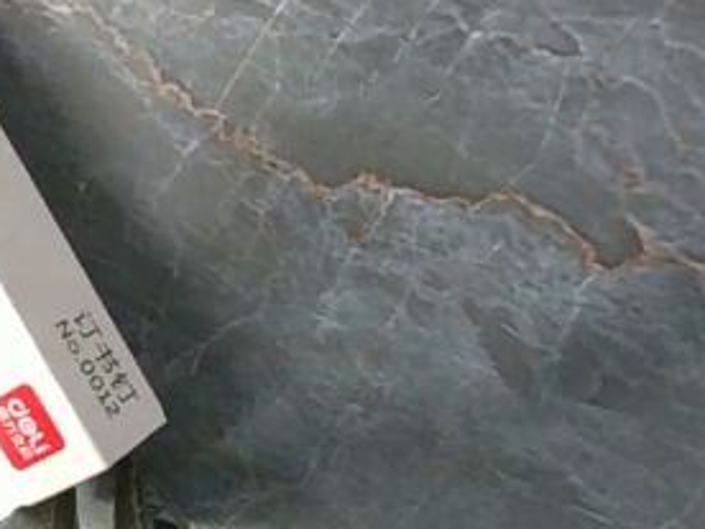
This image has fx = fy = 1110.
Which one is farther, camera-wise: the spot at [333, 361] or the spot at [644, 11]? Answer: The spot at [333, 361]
What's the camera depth reading for the spot at [174, 279]? Answer: 135 mm
Could you estimate how far the spot at [67, 328] is from the camera? Answer: 119 mm
The spot at [698, 141] — depth? Answer: 116 mm
Estimate the distance from the camera to the spot at [192, 31]. Answer: 124 mm
